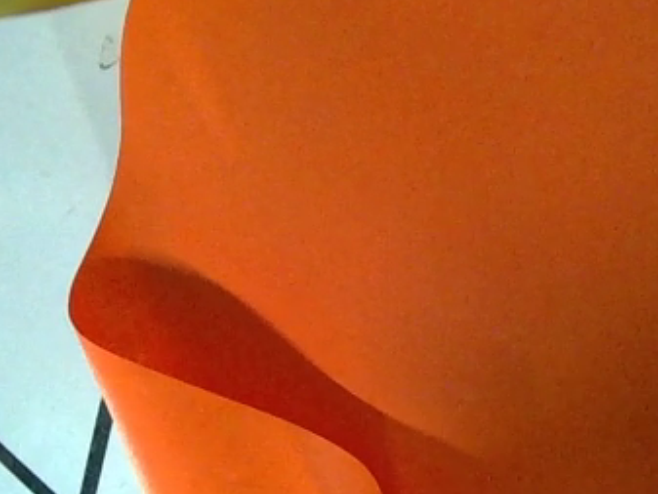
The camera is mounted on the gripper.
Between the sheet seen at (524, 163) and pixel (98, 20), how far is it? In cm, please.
7.8 centimetres

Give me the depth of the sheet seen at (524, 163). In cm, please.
8.8 centimetres

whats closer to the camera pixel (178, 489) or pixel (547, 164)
pixel (547, 164)

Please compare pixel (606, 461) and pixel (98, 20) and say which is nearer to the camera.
pixel (606, 461)

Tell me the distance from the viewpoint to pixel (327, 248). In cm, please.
10.4 centimetres

